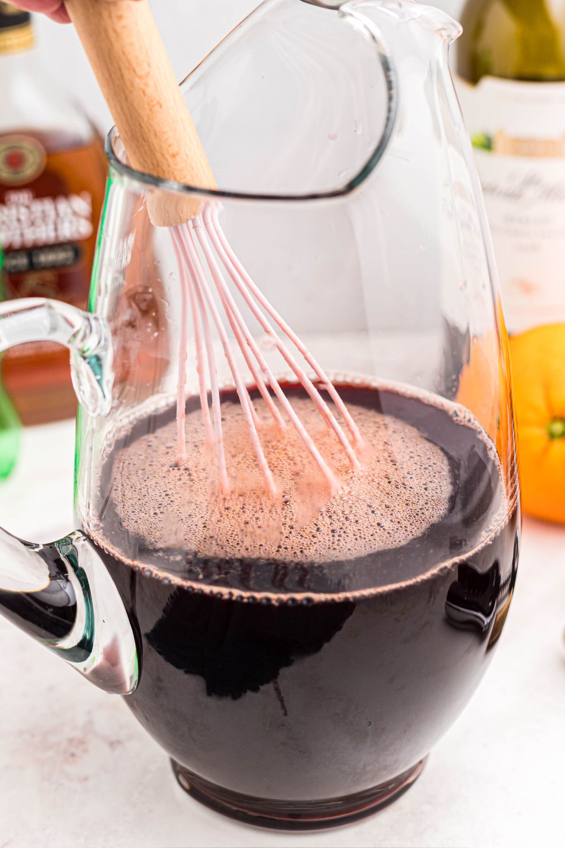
How much distance lies between the whisk wire at pixel (x=231, y=362) and the pink whisk at pixel (x=250, y=349), point to point (mm)?
=> ~13mm
What distance is the whisk wire at pixel (x=231, y=362) from the camera at (mm)?
=> ~465mm
Depth to the pink whisk at pixel (x=250, y=349), please. [mm]
=> ~477mm
Need depth of the pitcher base from the camera. [mm]
=> ~515mm
Give me the range from the camera to the point at (x=443, y=359). [mm]
=> ~507mm
The point at (x=130, y=230) is how far from the camera (mm)?
=> ~480mm
How far is the point at (x=293, y=540) from where the picture was taken (mm)?
=> ~459mm
camera to the point at (x=428, y=177) distance pls
[mm]
=> ~474mm
